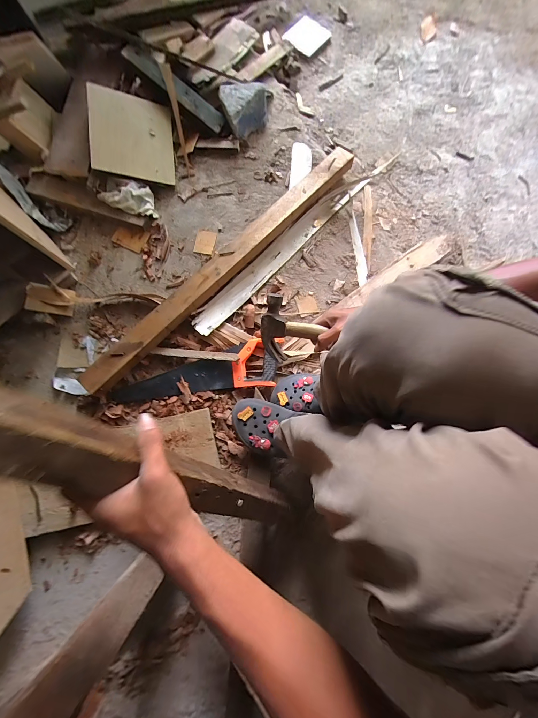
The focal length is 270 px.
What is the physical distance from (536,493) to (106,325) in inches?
31.77

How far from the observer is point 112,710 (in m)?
0.562

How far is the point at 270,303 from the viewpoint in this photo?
0.495 meters

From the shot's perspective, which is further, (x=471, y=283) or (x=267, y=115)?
(x=267, y=115)

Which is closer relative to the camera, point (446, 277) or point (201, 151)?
point (446, 277)

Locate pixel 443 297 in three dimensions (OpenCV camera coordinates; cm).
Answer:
(10.7, -3.8, 16.5)

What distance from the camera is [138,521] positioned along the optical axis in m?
0.227

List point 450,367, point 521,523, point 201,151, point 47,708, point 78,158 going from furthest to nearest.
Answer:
point 201,151
point 78,158
point 47,708
point 450,367
point 521,523

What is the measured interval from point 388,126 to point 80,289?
3.521 feet

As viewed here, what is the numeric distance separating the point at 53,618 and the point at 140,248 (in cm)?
88.7

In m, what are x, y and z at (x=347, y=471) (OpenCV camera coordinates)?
(0.051, 0.073, 0.175)

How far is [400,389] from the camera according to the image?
17.5 centimetres

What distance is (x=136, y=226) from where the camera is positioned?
738mm

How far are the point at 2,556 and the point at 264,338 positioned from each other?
69.8cm

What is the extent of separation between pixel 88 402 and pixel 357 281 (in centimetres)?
76.0

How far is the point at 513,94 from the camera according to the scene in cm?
91.6

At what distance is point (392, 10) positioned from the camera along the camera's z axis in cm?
99.8

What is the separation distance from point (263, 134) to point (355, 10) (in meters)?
0.676

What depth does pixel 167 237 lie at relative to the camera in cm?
75.1

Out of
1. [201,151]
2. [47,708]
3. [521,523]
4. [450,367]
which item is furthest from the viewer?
[201,151]

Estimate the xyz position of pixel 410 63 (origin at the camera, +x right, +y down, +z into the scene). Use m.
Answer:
(0.492, -1.027, 0.943)

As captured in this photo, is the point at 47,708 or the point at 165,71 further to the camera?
the point at 165,71

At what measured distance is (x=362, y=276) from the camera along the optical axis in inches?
29.06
